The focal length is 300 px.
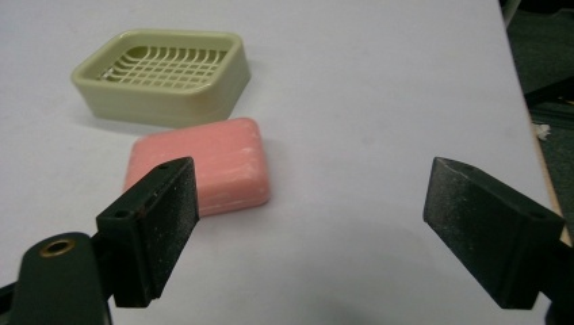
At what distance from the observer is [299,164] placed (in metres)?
0.190

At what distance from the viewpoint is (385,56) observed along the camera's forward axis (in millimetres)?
261

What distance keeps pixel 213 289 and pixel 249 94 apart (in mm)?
153

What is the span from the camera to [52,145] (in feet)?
0.724

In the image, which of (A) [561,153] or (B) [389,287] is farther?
(A) [561,153]

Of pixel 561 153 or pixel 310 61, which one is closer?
pixel 310 61

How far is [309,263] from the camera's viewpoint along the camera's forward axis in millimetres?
149

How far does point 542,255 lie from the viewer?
0.064 meters

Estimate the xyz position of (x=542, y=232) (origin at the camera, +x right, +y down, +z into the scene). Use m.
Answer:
(0.055, 0.015, 0.062)

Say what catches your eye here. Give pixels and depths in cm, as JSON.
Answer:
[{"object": "pink soap bar", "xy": [202, 167], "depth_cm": 15.6}, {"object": "pale green soap dish", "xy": [164, 75], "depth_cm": 24.1}]

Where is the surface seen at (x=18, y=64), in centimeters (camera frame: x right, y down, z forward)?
(-28.1, -10.3, 30.7)

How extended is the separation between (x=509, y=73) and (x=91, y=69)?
1.097 feet

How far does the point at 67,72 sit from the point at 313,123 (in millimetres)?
254

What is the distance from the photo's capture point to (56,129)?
233 millimetres

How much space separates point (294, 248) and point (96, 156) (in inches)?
6.22

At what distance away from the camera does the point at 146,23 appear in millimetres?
344

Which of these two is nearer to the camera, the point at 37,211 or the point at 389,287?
the point at 389,287

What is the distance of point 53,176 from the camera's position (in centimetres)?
20.0
